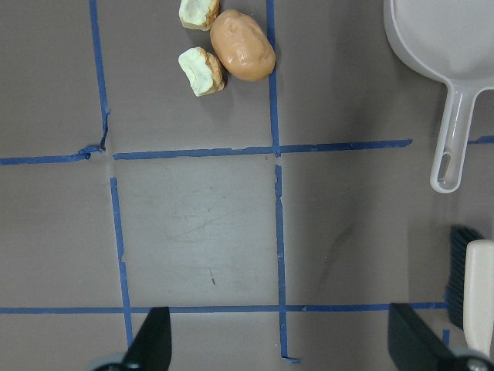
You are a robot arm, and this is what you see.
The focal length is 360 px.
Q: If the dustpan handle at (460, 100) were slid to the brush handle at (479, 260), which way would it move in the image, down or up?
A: down
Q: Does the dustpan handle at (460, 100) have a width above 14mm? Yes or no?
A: yes
